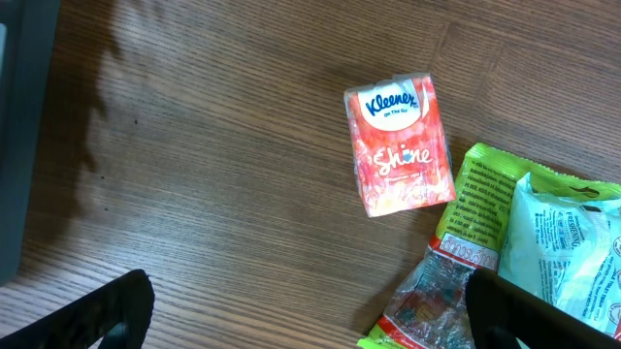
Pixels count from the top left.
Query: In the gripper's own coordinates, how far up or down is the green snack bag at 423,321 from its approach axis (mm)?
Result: Down: 111 mm.
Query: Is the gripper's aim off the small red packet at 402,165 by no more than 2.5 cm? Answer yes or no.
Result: No.
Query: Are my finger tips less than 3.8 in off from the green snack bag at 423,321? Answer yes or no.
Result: No.
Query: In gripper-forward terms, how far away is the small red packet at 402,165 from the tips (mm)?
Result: 91 mm.
